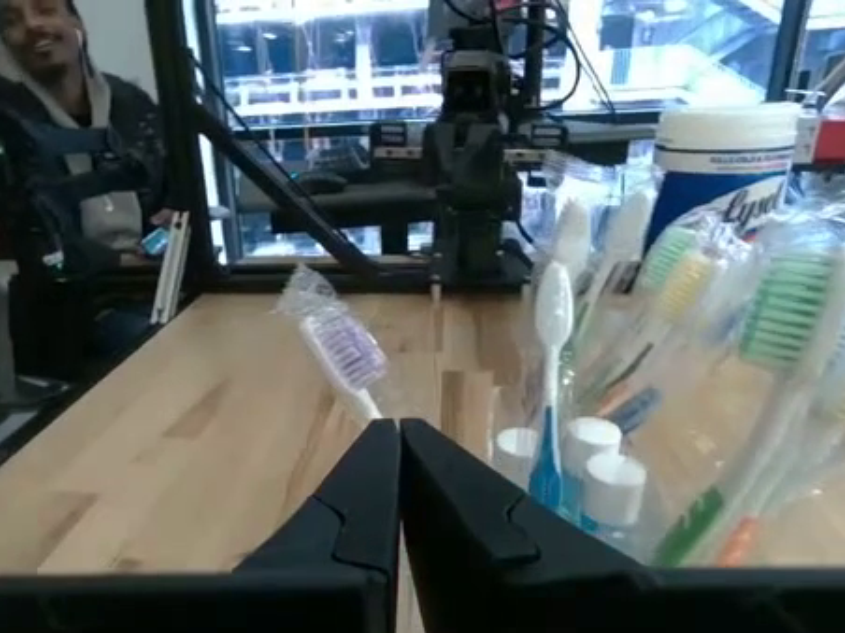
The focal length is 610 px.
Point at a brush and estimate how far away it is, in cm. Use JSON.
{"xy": [339, 338], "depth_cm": 21.0}
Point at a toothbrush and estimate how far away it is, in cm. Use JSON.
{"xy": [808, 288], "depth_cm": 15.6}
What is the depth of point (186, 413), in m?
0.473
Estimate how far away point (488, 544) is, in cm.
6.2
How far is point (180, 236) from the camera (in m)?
0.762
